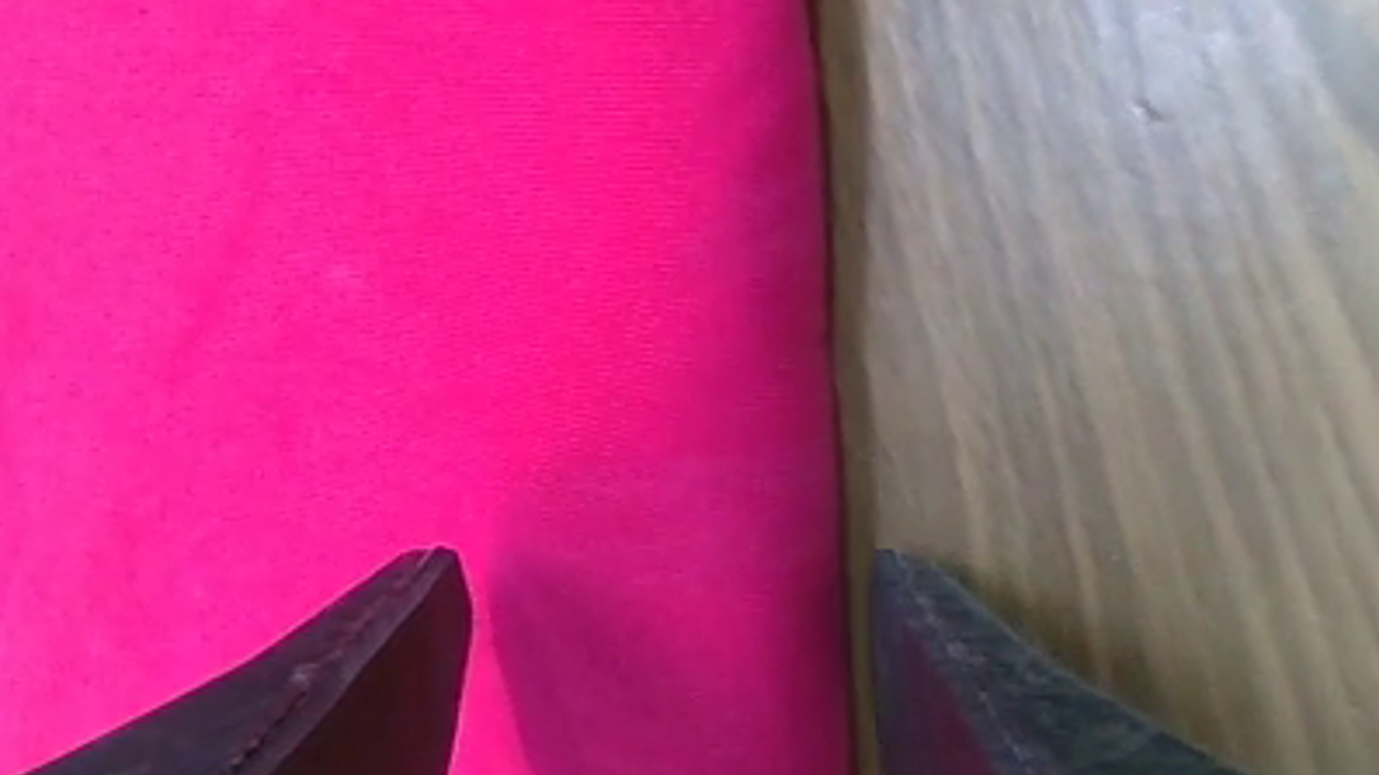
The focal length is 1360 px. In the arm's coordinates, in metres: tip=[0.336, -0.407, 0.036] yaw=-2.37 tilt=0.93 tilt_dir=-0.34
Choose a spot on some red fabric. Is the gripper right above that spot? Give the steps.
Red fabric: pixel (210, 147)
Spot straight below the gripper: (684, 571)
Gap right in the picture: about -0.071 m
Gap up in the picture: about 0.051 m
Picture right, in the arm's axes = (cos(yaw), sin(yaw)) = (cos(-2.37), sin(-2.37)) = (-0.717, -0.697)
Picture up, in the arm's axes = (-sin(yaw), cos(yaw)) = (0.697, -0.717)
Move = gap right * picture right + gap up * picture up = -0.071 * (-0.717, -0.697) + 0.051 * (0.697, -0.717) = (0.086, 0.013) m
New position = tip + move = (0.336, -0.407) + (0.086, 0.013) = (0.422, -0.394) m
Distance to move = sqrt(0.086^2 + 0.013^2) = 0.087 m
Lined up (within 0.02 m)? 0.087 >= 0.02, so no
